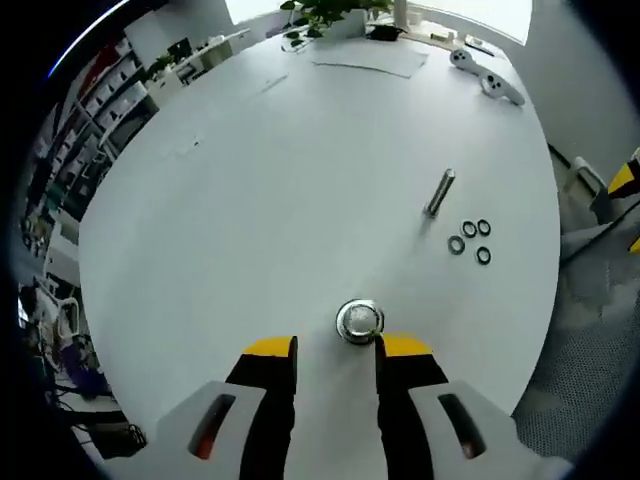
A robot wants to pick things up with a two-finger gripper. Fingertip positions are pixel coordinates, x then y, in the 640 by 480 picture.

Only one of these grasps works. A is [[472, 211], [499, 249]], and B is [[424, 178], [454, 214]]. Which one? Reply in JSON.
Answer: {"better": "B", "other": "misses"}

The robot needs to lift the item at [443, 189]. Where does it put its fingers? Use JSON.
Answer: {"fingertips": [[429, 179], [450, 212]]}

